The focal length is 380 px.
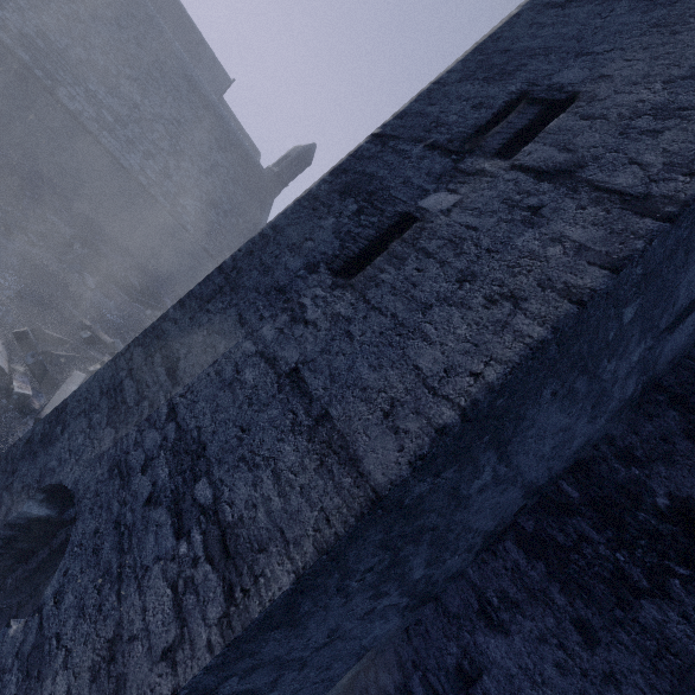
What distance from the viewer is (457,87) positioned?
416 centimetres

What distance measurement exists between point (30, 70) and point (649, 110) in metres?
20.0

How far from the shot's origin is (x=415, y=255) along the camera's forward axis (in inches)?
118

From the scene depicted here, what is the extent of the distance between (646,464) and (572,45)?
13.2 feet

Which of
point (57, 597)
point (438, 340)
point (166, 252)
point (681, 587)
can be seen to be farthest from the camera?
point (166, 252)

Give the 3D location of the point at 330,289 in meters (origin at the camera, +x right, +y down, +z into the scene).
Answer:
(-0.15, -0.50, 3.24)

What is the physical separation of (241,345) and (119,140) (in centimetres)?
1878

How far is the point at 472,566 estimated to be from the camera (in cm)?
383

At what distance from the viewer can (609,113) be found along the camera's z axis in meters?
2.88

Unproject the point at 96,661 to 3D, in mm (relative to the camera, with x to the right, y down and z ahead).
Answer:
(-1518, 1890, 2322)

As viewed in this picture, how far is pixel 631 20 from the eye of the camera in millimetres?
3383

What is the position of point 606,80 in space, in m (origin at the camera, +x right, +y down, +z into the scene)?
(2.13, -2.21, 3.10)

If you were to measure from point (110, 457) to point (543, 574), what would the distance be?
4.04m

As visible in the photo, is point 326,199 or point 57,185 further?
point 57,185

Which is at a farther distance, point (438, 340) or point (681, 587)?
point (681, 587)

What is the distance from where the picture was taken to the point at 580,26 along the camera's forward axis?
12.2 feet

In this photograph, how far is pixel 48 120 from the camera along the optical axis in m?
14.9

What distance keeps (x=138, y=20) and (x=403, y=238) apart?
80.0 ft

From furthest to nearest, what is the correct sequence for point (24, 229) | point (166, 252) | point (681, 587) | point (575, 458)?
point (166, 252), point (24, 229), point (575, 458), point (681, 587)

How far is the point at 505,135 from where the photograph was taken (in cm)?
330

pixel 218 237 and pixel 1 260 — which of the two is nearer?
pixel 1 260

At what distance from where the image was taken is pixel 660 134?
2.56 m

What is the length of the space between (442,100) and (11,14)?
62.0 feet
